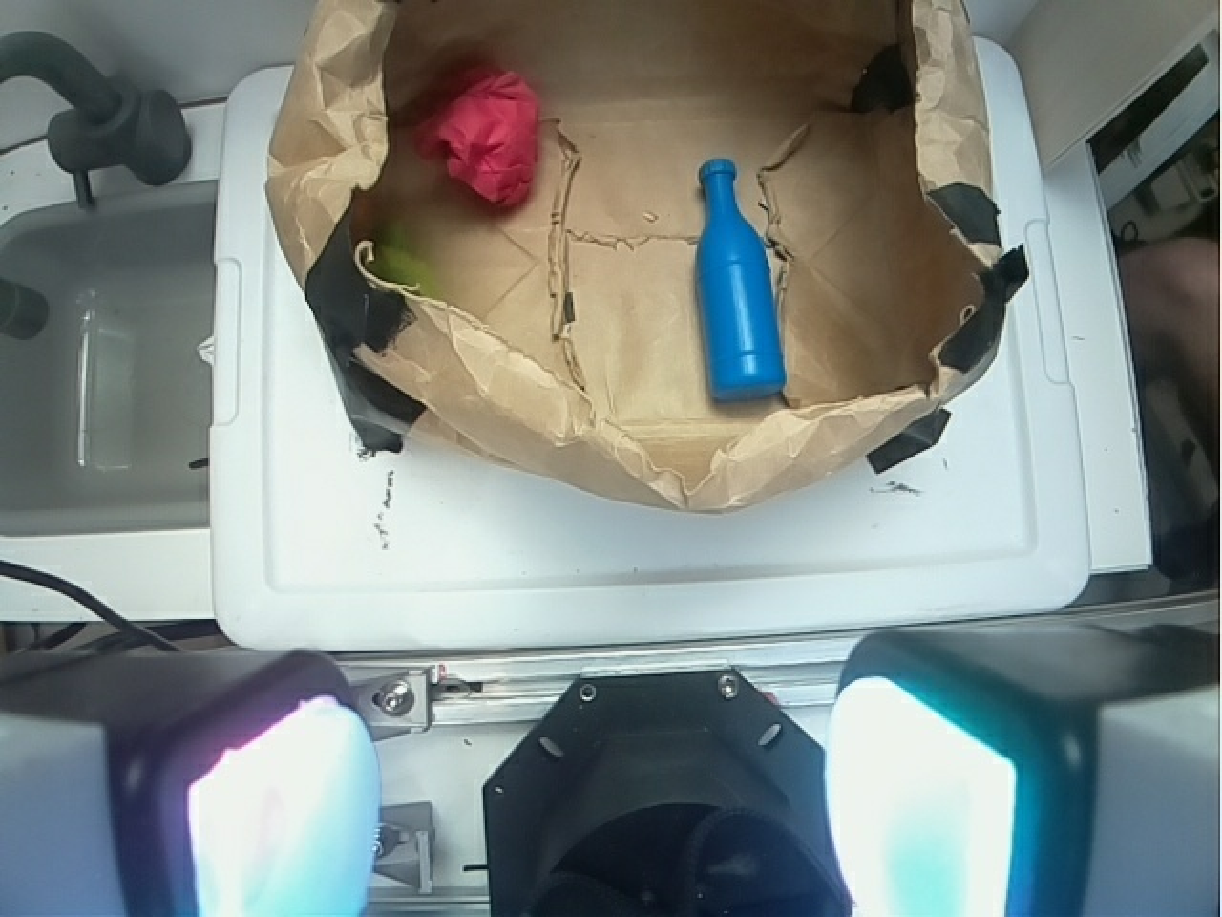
Operator: Which is the more distant of the red paper ball at (480, 130) and the brown paper basin at (632, 449)? Tell me briefly.
Robot: the red paper ball
Operator: To grasp the red paper ball at (480, 130), what opening width is needed? Tell me briefly.
Robot: The red paper ball at (480, 130): about 0.048 metres.
Operator: Distance of the red paper ball at (480, 130) relative to the brown paper basin at (632, 449)? Tell me briefly.
Robot: Looks like 0.175 metres.
